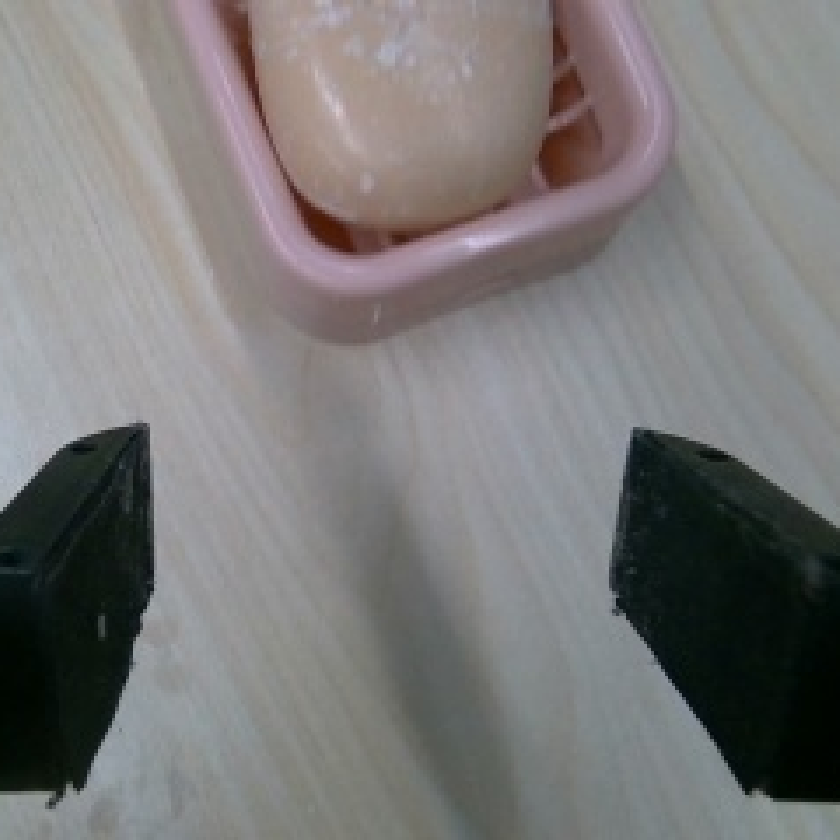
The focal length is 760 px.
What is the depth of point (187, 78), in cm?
18.3
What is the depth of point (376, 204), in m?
0.142
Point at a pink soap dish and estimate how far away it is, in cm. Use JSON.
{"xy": [355, 281], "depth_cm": 14.2}
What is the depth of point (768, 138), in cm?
18.0
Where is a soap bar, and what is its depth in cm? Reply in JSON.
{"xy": [407, 82], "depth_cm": 13.6}
